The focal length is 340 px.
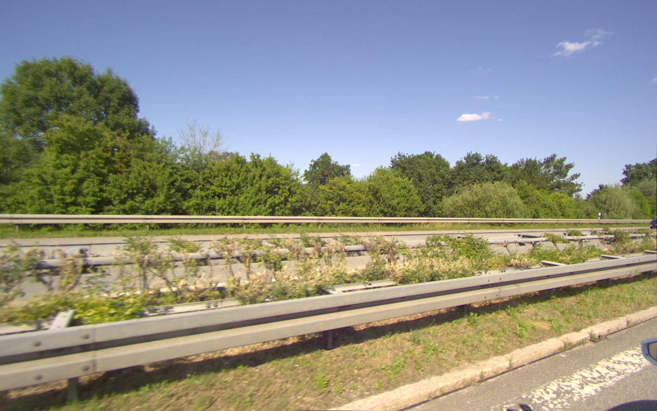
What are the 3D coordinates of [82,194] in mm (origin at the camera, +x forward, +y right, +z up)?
(14429, -10655, 577)

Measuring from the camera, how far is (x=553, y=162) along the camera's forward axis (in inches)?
2326

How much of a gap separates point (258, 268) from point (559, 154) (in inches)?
2694

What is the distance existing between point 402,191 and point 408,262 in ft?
67.7

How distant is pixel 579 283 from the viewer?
5.98 meters

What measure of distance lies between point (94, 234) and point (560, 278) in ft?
46.1

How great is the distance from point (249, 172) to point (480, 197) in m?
22.3

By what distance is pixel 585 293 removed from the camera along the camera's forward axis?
17.8ft

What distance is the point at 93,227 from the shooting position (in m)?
15.3

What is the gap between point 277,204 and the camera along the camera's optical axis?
777 inches

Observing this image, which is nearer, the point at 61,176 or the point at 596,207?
the point at 61,176

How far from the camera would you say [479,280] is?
12.4 feet

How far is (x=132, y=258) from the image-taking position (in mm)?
3166

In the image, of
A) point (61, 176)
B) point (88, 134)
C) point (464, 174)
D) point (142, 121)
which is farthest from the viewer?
point (464, 174)

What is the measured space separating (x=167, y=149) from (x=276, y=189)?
629 cm

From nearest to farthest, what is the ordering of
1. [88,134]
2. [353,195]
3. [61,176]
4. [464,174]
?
[61,176]
[88,134]
[353,195]
[464,174]

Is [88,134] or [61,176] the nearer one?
[61,176]

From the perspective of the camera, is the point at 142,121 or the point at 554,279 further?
the point at 142,121

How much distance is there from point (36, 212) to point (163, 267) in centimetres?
1234

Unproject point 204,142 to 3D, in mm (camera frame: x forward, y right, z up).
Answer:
(29252, -10957, 5452)

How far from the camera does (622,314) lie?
4.76 meters

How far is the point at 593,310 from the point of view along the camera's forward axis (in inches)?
183

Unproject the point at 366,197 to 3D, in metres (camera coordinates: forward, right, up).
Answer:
(23.06, 2.44, 0.73)
